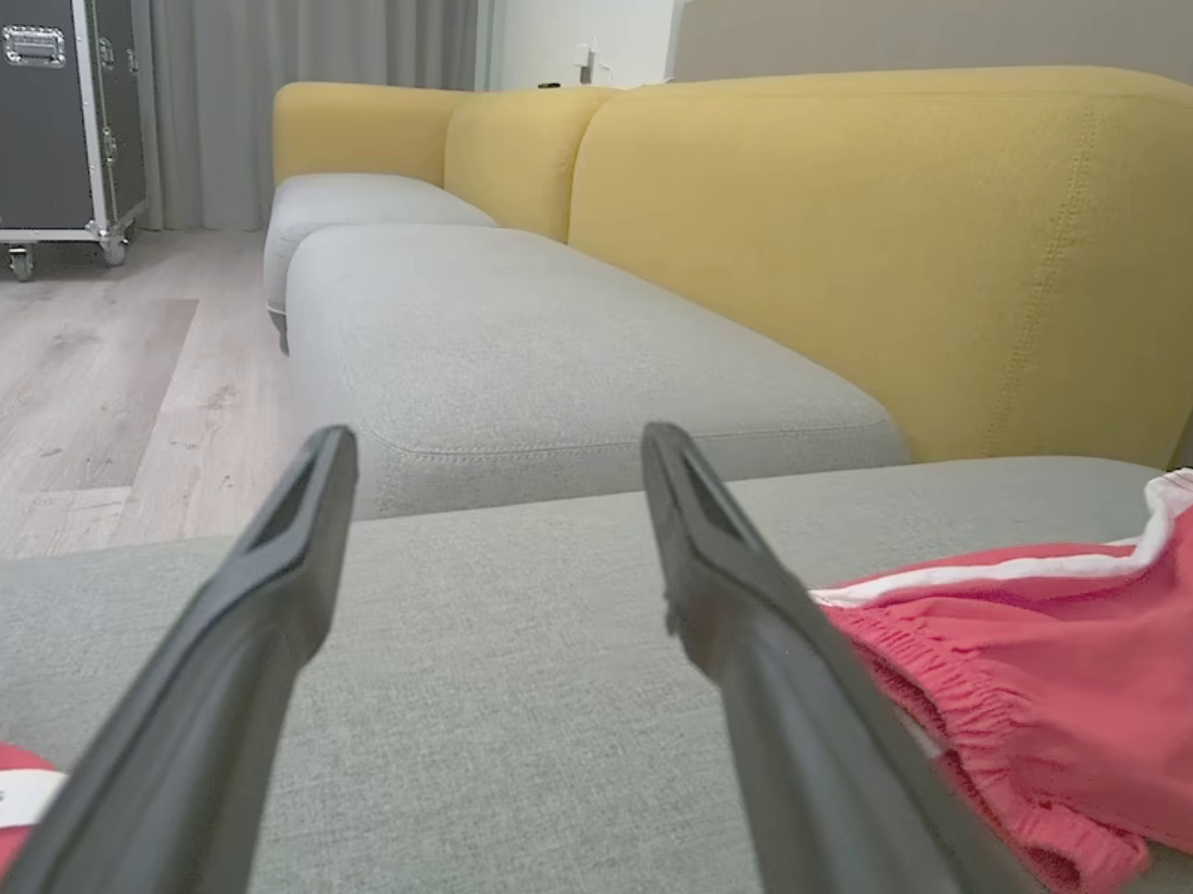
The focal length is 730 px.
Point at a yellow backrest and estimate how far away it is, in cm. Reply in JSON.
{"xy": [974, 228], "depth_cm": 70.0}
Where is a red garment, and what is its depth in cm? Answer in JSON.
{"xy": [1172, 690], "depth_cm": 22.4}
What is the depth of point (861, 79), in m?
0.92
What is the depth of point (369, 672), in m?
0.28
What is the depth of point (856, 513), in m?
0.43
